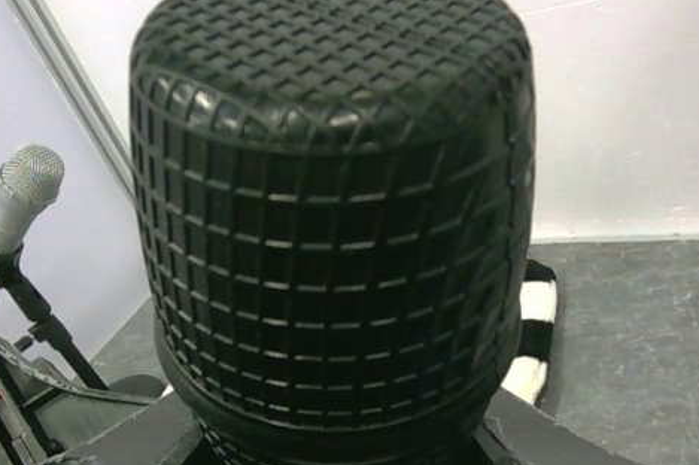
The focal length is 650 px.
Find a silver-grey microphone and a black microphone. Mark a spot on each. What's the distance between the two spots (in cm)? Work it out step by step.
Silver-grey microphone: at (29, 176), depth: about 51.6 cm
Black microphone: at (331, 76), depth: about 5.1 cm
Gap in the image plane: about 26.3 cm
Depth gap = 51.6 - 5.1 = 46.5 cm
Straight-line distance = sqrt(gap in the image plane^2 + depth gap^2) = sqrt(26.3^2 + 46.5^2) = 53.4 cm
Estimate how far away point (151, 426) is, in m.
0.089
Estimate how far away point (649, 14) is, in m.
0.549
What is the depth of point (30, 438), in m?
0.290
